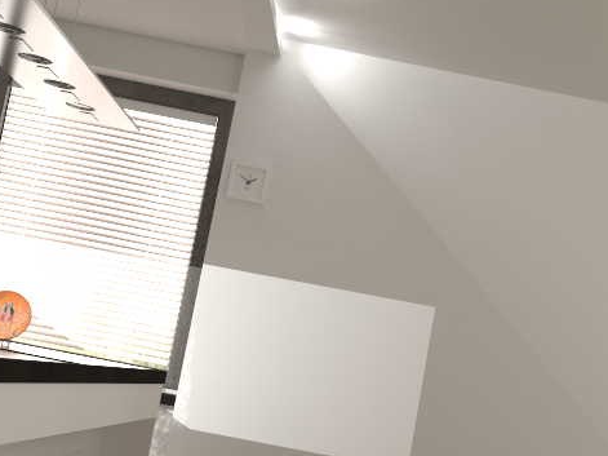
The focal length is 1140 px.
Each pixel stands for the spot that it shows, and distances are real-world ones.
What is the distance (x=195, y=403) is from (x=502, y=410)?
142 cm

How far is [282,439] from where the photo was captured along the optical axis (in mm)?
5221

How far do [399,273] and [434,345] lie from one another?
0.37 metres

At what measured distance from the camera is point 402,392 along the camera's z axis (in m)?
5.23

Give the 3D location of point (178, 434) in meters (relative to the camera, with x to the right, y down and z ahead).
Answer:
(-0.57, 0.95, 5.24)

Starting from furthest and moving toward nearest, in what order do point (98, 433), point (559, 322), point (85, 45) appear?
point (85, 45) > point (559, 322) > point (98, 433)

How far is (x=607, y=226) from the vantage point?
5305 millimetres

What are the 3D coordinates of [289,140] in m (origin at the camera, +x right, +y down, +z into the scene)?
(-0.06, -0.41, 5.41)

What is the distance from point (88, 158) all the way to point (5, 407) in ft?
10.7

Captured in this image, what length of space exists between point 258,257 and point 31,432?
101 inches

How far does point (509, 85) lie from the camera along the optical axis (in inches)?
213

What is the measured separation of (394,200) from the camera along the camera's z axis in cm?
536

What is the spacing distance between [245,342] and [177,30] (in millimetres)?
1467

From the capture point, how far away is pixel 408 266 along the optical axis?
209 inches

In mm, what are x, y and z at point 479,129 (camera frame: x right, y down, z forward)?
(825, -459, 5387)

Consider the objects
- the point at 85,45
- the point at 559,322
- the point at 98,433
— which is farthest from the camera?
the point at 85,45

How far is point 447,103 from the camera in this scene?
5407mm

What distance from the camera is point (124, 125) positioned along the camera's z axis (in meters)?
4.24

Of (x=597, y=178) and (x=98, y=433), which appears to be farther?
(x=597, y=178)

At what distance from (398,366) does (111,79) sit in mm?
1994

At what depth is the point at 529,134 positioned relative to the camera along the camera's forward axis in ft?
17.6

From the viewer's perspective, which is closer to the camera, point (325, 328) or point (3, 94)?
point (325, 328)

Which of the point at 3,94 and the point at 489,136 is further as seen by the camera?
the point at 3,94
